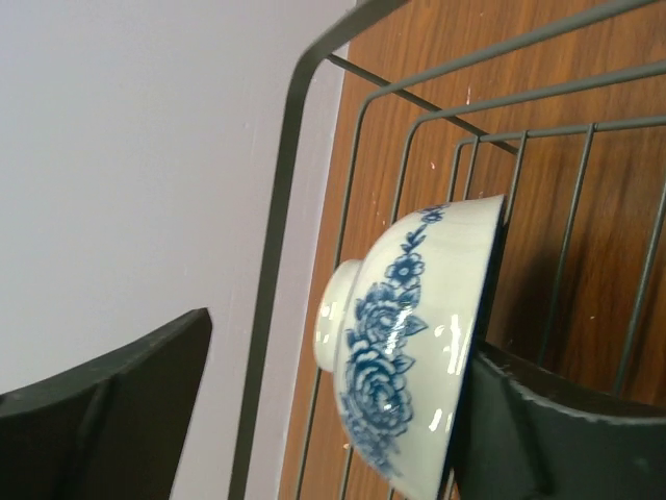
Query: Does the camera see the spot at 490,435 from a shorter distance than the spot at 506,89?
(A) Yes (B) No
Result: (A)
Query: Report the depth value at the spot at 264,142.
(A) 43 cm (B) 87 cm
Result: (A)
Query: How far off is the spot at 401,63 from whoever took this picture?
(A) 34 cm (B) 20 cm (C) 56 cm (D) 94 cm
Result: (A)
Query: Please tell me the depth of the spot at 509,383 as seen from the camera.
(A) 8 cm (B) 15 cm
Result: (A)
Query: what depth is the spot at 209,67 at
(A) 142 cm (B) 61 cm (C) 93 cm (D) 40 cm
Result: (D)
